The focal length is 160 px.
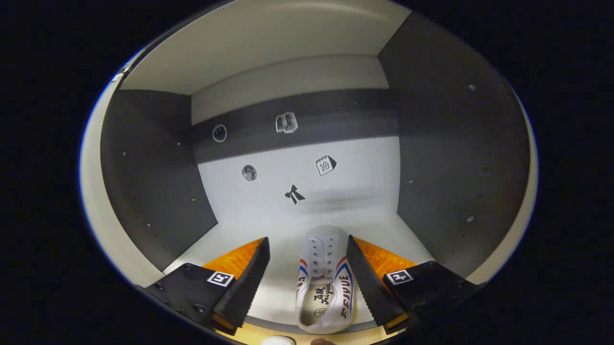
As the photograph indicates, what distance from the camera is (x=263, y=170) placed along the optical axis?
323mm

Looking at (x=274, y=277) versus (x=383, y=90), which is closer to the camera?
(x=274, y=277)

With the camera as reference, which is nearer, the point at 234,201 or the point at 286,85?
the point at 286,85

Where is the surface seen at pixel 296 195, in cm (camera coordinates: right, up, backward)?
(-2.6, -4.7, -33.3)

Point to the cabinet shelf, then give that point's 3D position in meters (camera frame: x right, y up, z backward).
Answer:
(268, 230), at (-0.098, -0.151, -0.349)

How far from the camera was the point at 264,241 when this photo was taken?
0.135 meters

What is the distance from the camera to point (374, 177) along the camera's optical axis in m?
0.307

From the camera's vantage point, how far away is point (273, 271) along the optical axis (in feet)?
0.674

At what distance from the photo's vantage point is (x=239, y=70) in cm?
24.6

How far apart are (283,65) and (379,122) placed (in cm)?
25.3

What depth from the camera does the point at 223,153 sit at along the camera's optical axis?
319 millimetres

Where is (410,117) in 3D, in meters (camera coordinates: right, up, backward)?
(0.179, 0.117, -0.206)

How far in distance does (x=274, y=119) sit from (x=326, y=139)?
0.118 metres

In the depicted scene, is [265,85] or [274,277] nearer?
[274,277]

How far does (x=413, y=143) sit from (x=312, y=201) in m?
0.248

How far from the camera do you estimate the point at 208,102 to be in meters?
0.285

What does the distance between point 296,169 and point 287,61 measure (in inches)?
11.20

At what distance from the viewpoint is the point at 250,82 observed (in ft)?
0.880
